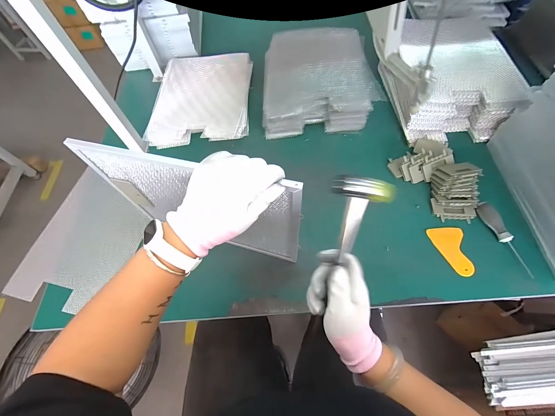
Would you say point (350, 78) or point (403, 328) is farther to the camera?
point (403, 328)

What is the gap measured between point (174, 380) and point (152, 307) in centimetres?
98.0

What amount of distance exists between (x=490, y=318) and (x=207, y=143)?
42.65 inches

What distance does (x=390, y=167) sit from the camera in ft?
1.982

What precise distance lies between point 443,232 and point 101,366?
1.947 ft

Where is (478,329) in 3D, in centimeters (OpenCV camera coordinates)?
(72.4, 43.6, 90.2)

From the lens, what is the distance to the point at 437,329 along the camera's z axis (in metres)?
1.048

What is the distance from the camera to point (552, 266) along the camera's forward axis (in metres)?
0.479

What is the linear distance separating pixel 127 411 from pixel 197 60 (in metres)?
0.883

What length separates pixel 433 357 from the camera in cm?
103.0

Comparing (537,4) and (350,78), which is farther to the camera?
(537,4)

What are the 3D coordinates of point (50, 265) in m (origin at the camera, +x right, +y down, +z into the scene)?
(-0.512, 0.128, 0.568)

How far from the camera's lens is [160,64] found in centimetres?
80.1

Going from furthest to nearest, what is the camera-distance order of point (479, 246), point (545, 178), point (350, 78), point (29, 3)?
1. point (350, 78)
2. point (479, 246)
3. point (545, 178)
4. point (29, 3)

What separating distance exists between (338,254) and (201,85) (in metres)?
0.675

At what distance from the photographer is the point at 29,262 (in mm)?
546

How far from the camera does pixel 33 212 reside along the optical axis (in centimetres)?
151.4

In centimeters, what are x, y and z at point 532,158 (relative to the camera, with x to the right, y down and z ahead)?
(51.2, -10.0, 50.2)

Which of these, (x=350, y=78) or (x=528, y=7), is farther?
(x=528, y=7)

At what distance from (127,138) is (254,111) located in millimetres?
339

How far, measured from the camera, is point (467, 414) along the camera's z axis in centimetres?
31.6

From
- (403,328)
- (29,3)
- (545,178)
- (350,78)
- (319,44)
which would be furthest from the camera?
(403,328)

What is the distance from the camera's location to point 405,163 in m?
0.581
